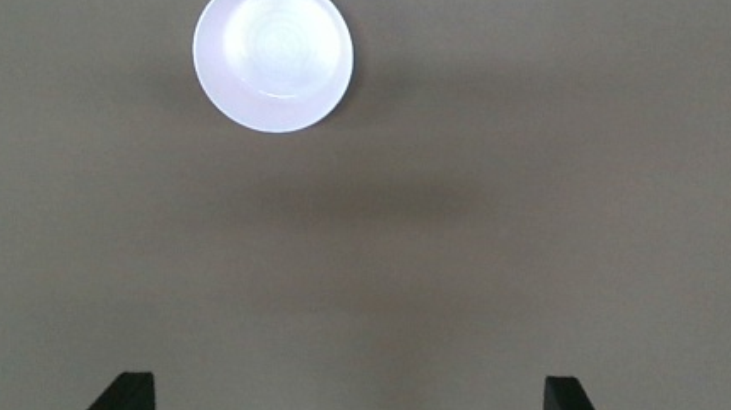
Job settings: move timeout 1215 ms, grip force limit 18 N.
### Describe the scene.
A round, pale bowl sits near the top of the view on a plain grey-brown surface. Two dark gripper tips show at the bottom edge, and the rest of the surface looks empty.

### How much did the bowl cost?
The photo can't show what the bowl cost.

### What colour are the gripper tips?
Black.

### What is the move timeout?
1215 ms.

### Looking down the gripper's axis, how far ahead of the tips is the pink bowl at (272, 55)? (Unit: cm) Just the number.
37.9

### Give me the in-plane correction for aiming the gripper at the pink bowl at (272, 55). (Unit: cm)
8.9 left, 9.7 up

